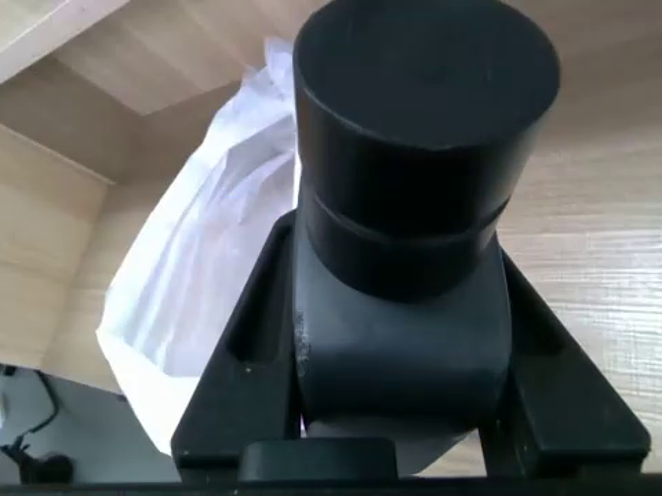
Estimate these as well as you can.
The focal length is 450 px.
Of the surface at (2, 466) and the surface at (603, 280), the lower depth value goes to the surface at (603, 280).
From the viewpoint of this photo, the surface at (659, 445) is 285 mm away.
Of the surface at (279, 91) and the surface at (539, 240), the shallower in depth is the surface at (539, 240).
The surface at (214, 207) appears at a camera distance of 518 mm.
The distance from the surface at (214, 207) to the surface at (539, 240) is 342 mm.
